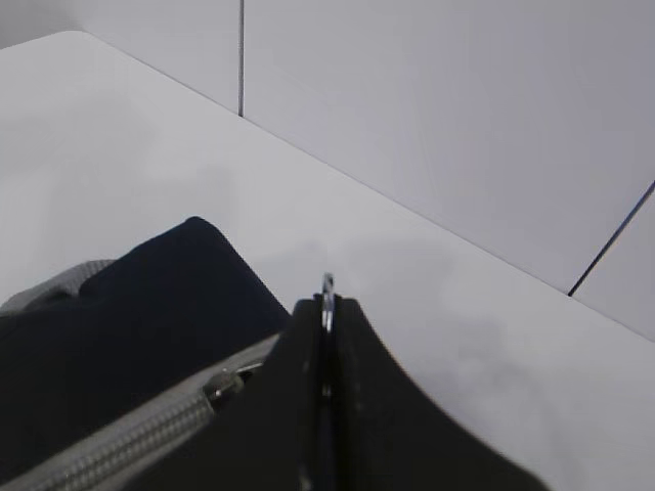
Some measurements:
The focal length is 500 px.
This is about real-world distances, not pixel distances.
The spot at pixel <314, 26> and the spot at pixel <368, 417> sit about 45.7 cm from each other.
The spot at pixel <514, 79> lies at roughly 38.5 cm from the camera.
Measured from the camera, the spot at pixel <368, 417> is 7.2 cm away.
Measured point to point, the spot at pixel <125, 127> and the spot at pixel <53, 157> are 8.4 cm apart.
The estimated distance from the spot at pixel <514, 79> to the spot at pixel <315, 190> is 22.5 cm.
